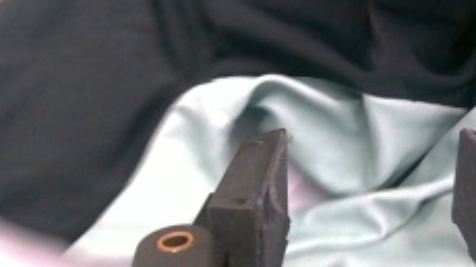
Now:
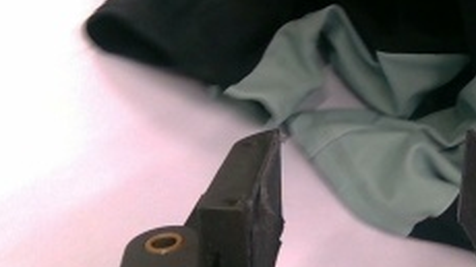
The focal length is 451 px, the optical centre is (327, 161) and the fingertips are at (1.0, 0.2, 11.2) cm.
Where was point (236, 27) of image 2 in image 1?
[104, 119]
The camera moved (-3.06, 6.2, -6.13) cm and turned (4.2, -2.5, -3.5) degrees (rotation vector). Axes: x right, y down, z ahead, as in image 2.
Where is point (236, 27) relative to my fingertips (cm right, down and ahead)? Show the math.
In image 1: (104, 119)
Lens distortion: small
Without the rotation = (104, 119) rotated by (-4.2, 2.5, 3.5) degrees = (131, 140)
Shift in y = 140 − 27 = 113 px
Pixels from centre = 140 − 161 = -21 px
Depth = (focal length × move down − pixels from centre × move ahead) / shift = (451 × 6.2 − (-21) × (-6.13)) / 113 = (2796.2 − 128.73) / 113 = 2667.47 / 113 = 23.6 cm
Right of the camera = (x − centre x) × depth / focal length = (236 − 327) × 23.6 / 451 = -4.8 cm
Down from the camera = (y − centre y) × depth / focal length = (27 − 161) × 23.6 / 451 = -7.0 cm
From the fingertips = (right, down, depth) − fingertips = (-4.8, -7.0, 23.6) − (1.0, 0.2, 11.2) = (-5.8, -7.2, 12.4) cm
Between the fingers? no
